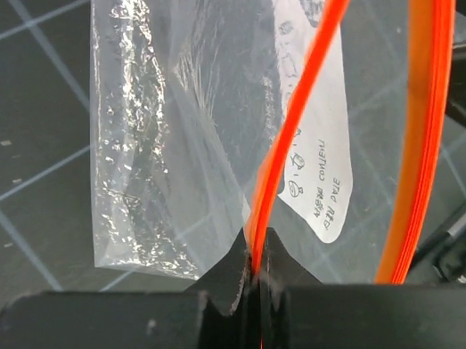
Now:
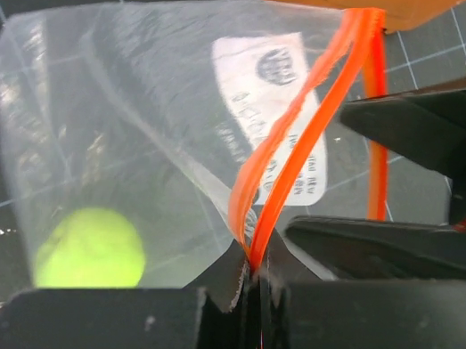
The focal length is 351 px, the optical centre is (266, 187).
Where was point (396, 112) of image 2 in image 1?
moved
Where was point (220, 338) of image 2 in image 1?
on the gripper
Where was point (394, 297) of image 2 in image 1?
on the gripper
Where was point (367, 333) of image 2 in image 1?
on the gripper
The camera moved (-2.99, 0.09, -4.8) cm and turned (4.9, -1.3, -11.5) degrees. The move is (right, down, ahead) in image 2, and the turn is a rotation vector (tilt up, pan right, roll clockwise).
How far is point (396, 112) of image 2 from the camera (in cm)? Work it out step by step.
Match in image 1: it moved, so can't triangulate
Depth: about 19.0 cm
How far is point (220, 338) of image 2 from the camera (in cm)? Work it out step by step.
Match in image 1: it moves with the camera, so can't triangulate
Depth: about 4.7 cm
